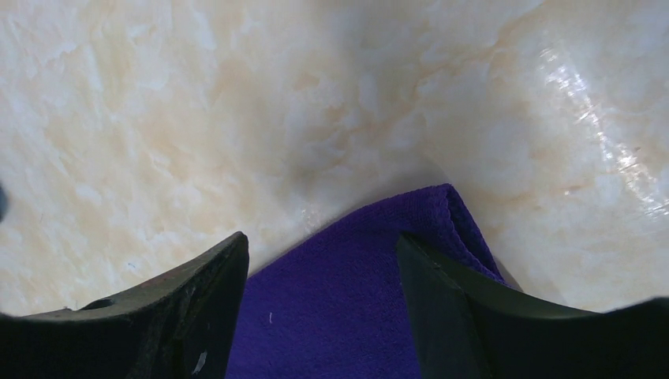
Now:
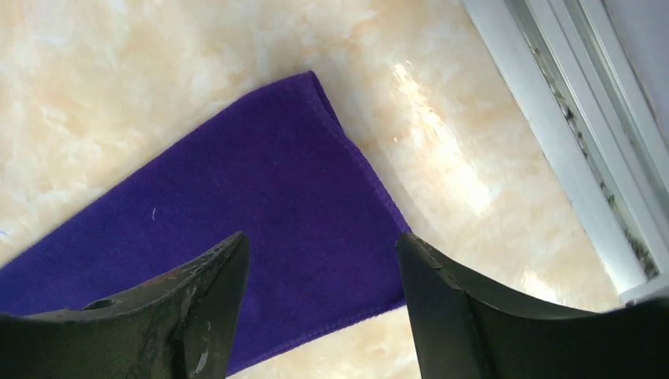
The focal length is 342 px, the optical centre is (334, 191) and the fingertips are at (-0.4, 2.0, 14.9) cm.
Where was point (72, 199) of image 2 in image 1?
[181, 241]
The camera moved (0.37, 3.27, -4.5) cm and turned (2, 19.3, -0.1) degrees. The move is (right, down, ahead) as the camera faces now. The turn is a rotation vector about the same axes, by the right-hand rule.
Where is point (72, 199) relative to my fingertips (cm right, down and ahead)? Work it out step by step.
Match in image 1: (181, 241)
Lens distortion: small
Without the rotation = (181, 241) rotated by (-2, -19.3, 0.1) degrees = (9, 267)
Disparity in y = 267 - 199 = 68 px
Pixels from centre = 267 - 191 = 76 px
Depth = (focal length × move down - pixels from centre × move ahead) / disparity = (342 × 3.27 - 76 × (-4.5)) / 68 = (1118.34 - (-342)) / 68 = 1460.34 / 68 = 21.5 cm
Right of the camera ≈ -16.7 cm
Down from the camera ≈ 0.5 cm
From the fingertips = (right, down, depth) - fingertips = (-16.7, 0.5, 21.5) - (-0.4, 2.0, 14.9) = (-16.3, -1.5, 6.6) cm
Would the fingertips close on that exact spot? no
